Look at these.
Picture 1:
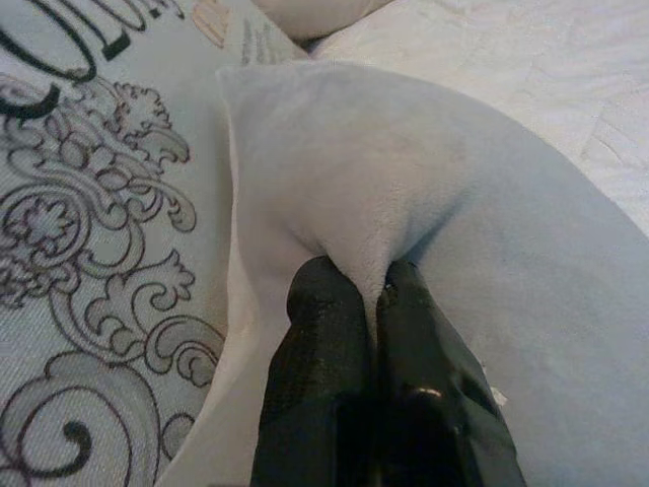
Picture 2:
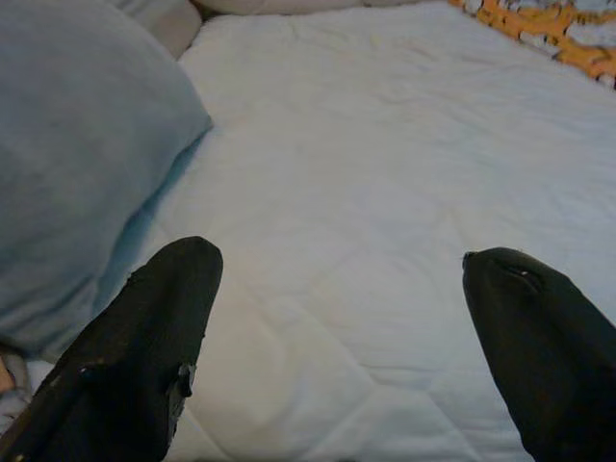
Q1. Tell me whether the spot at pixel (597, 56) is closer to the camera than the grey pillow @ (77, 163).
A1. no

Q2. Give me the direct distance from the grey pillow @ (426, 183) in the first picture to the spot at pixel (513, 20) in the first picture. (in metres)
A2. 0.587 m

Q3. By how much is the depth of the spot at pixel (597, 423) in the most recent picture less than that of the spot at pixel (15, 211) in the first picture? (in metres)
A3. 0.085 m

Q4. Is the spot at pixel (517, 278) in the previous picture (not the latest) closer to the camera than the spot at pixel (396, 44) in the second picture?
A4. yes

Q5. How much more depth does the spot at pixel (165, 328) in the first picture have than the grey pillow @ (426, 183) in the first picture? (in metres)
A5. 0.068 m

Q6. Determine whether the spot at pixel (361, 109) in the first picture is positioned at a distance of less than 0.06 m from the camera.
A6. no

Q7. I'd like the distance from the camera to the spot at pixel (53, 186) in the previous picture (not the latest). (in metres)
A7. 0.160 m

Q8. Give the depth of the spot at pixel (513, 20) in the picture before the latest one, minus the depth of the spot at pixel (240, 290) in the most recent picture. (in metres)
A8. 0.228 m

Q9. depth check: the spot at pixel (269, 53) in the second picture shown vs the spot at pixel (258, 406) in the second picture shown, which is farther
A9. the spot at pixel (269, 53) in the second picture shown

